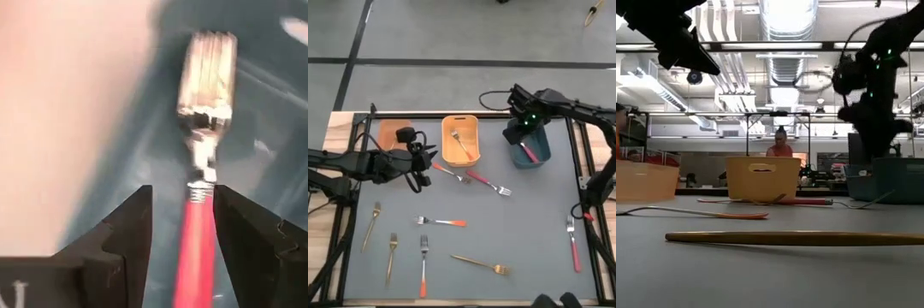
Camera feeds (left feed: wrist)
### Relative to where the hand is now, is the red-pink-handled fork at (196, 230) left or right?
Right

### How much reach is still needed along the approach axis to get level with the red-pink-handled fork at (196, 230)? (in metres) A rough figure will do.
0.06 meters

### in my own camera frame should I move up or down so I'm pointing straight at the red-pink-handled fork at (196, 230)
Down

